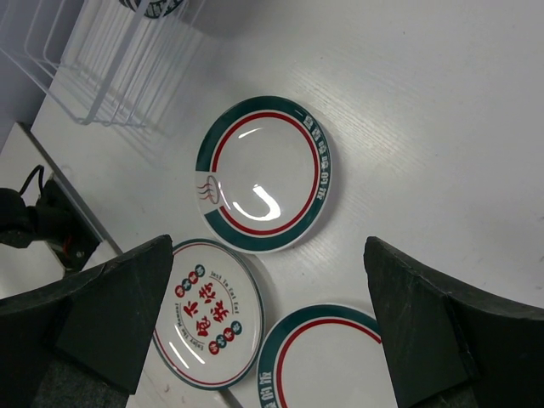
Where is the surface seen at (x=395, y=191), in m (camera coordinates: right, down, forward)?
(0.128, -0.011, 0.365)

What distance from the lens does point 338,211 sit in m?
0.393

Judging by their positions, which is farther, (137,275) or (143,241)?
(143,241)

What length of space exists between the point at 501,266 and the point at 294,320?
0.223 meters

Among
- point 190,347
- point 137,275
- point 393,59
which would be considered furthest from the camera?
point 190,347

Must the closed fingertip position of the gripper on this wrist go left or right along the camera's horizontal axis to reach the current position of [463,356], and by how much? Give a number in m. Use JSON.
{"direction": "right", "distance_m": 0.043}

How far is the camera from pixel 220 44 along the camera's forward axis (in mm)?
490

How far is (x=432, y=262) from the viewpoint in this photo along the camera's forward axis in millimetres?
344

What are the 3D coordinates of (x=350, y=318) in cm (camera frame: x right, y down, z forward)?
(8.0, 12.9, 37.0)

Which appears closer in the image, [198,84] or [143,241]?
[198,84]

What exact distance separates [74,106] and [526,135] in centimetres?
72.7

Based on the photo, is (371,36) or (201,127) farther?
(201,127)

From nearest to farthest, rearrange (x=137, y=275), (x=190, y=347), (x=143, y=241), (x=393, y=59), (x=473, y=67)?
(x=137, y=275), (x=473, y=67), (x=393, y=59), (x=190, y=347), (x=143, y=241)

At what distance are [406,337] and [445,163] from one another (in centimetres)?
29.0

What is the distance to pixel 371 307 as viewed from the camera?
36.9cm

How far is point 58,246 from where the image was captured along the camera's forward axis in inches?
24.94

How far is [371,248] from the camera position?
0.138 metres

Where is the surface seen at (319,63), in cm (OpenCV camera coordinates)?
(5.0, -17.3, 41.6)

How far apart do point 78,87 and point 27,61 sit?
138 mm

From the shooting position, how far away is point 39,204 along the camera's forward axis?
658mm

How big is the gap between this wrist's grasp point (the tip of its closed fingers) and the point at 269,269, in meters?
0.290

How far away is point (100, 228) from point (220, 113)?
31.1 cm

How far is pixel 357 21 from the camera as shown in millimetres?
396

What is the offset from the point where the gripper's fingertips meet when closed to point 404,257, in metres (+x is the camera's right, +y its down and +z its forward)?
(0.049, 0.001, -0.034)

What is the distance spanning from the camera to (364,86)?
0.388 metres

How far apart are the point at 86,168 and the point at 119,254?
0.186 metres

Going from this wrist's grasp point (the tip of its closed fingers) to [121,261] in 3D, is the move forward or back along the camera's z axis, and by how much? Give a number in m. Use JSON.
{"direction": "back", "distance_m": 0.041}
